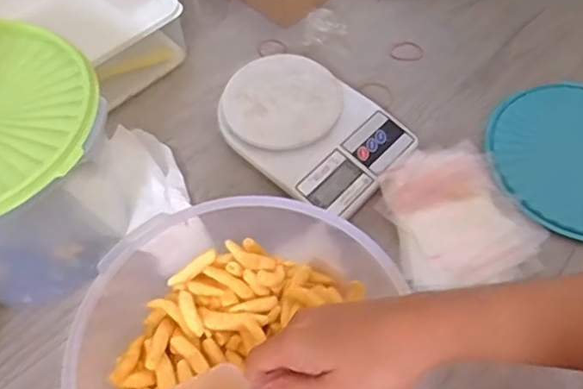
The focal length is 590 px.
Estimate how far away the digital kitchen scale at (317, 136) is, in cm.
66.0
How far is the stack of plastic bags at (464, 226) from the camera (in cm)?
59.0
